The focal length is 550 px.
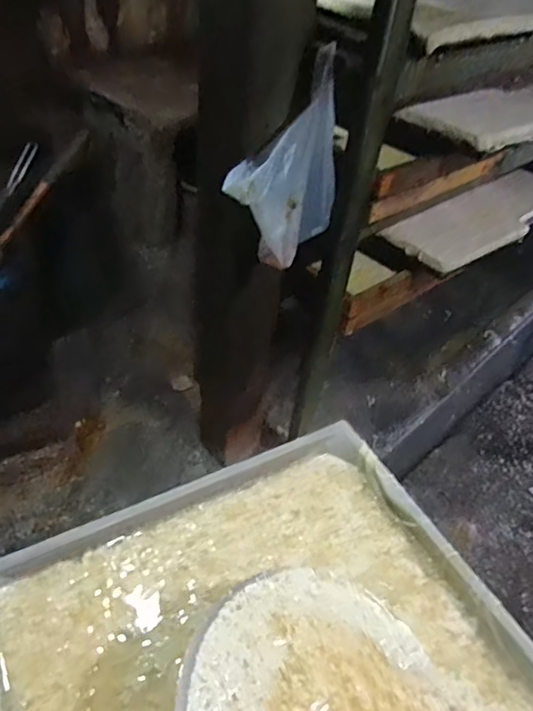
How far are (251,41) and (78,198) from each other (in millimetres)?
1239

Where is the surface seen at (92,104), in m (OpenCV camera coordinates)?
(-0.824, -1.189, 2.597)

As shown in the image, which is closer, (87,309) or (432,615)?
(432,615)

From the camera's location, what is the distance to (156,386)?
6.827ft

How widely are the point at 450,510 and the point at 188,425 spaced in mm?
903

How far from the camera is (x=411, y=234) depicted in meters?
1.631

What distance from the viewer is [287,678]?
0.538 m

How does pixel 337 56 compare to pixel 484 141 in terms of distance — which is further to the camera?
pixel 484 141

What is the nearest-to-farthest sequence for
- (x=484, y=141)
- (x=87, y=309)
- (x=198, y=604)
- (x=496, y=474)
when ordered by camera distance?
(x=198, y=604) → (x=484, y=141) → (x=496, y=474) → (x=87, y=309)

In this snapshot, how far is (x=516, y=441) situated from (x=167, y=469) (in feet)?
4.021

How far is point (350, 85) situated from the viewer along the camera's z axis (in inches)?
40.31

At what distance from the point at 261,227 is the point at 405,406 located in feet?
4.078

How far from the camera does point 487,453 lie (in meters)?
1.911

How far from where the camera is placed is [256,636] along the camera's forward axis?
1.812 ft

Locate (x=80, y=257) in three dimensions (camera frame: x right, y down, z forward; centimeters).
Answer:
(-69.5, -36.8, 204.9)

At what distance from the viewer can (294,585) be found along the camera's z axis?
59.8 centimetres

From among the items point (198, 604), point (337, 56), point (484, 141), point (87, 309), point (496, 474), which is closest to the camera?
point (198, 604)

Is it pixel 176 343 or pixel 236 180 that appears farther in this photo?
pixel 176 343

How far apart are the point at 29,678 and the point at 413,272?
49.49 inches

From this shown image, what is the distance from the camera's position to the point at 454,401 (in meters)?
2.177

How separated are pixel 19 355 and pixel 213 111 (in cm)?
118.6

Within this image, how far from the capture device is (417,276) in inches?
59.13

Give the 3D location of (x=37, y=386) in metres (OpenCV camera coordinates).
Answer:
(-0.800, 0.109, 1.916)
